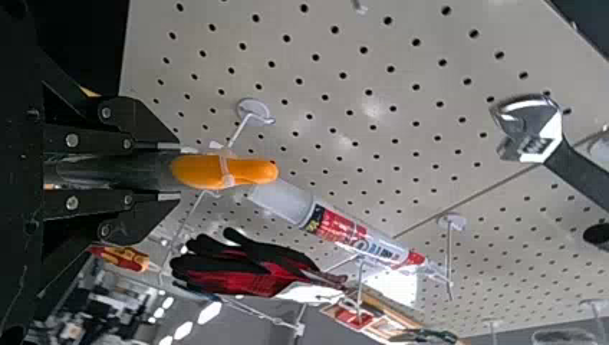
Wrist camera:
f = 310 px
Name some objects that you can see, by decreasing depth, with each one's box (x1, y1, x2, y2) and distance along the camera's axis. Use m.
1. metal pegboard hook: [483, 318, 501, 345], 0.621 m
2. metal pegboard hook: [437, 213, 467, 300], 0.396 m
3. red and black glove: [171, 229, 346, 298], 0.379 m
4. metal pegboard hook: [227, 98, 276, 148], 0.319 m
5. red and white tube: [248, 180, 445, 282], 0.274 m

